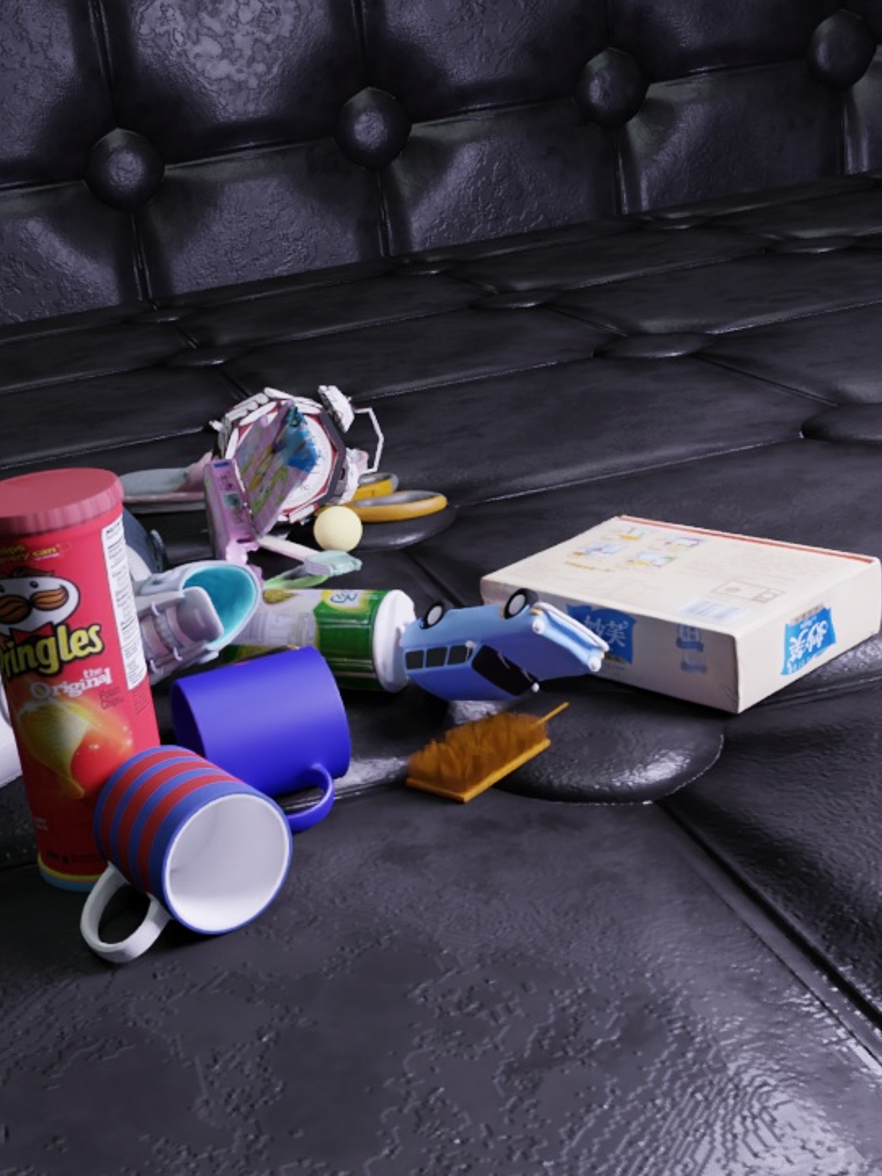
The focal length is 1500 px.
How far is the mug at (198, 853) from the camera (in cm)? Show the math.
Edges: (144, 750), (144, 953)
Actual span across the line of sight ≈ 10.3 cm
Apparent span = 953 - 750 = 203 px
Distance from the camera = focal length · actual span / apparent span = 1500 · 10.3 / 203 = 76.1 cm
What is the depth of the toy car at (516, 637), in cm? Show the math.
Edges: (406, 677), (602, 638)
Actual span across the line of sight ≈ 12.2 cm
Apparent span = √((602 - 406)² + (677 - 638)²) = 200 px
Distance from the camera = focal length · actual span / apparent span = 1500 · 12.2 / 200 = 91.5 cm
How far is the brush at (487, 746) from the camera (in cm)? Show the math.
Edges: (428, 792), (564, 702)
Actual span across the line of sight ≈ 9.6 cm
Apparent span = √((564 - 428)² + (792 - 702)²) = 163 px
Distance from the camera = focal length · actual span / apparent span = 1500 · 9.6 / 163 = 88.3 cm
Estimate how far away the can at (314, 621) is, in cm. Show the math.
Edges: (227, 649), (406, 671)
Actual span across the line of sight ≈ 12.1 cm
Apparent span = √((406 - 227)² + (671 - 649)²) = 180 px
Distance from the camera = focal length · actual span / apparent span = 1500 · 12.1 / 180 = 100.8 cm
